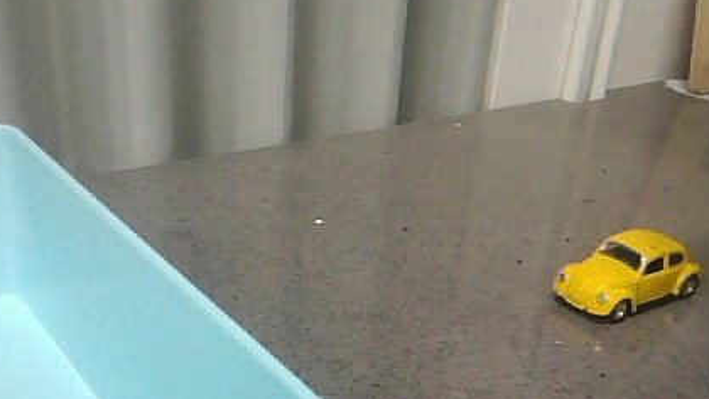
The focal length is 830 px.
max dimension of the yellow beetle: 9.0 cm
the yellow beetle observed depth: 52.5 cm
